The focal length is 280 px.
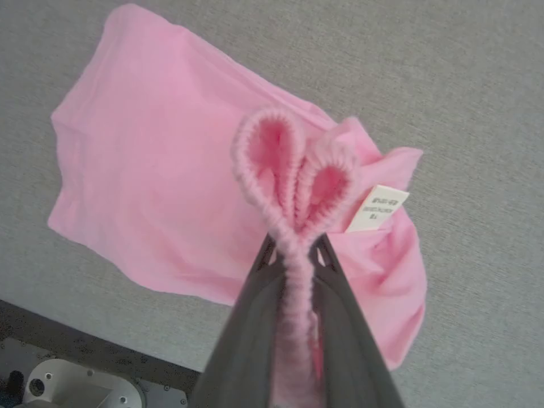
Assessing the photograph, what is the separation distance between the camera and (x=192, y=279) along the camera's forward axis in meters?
0.195

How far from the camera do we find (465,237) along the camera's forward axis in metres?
0.197

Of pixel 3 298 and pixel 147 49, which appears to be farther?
pixel 3 298

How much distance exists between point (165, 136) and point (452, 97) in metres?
0.204

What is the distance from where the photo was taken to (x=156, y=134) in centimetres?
18.6

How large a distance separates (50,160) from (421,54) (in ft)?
0.894

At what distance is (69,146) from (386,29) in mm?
236

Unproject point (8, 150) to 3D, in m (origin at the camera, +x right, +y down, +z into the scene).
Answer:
(-0.182, -0.037, 0.198)

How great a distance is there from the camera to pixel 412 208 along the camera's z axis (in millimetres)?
195

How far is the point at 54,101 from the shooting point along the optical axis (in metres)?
0.194

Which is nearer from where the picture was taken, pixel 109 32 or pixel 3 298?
pixel 109 32

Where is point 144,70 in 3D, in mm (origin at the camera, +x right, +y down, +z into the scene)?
(-83, -87, 185)

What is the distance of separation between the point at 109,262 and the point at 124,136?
0.297 ft

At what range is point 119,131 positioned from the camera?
18.8 cm

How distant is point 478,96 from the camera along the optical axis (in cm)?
19.7

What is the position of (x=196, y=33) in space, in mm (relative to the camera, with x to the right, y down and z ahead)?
(-51, -116, 192)

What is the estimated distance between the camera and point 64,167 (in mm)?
197

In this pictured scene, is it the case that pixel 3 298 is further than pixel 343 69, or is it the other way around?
pixel 3 298

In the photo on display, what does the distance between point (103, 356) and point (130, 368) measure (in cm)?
2.2

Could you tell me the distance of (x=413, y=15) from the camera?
0.196 m

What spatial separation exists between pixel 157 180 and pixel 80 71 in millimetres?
93
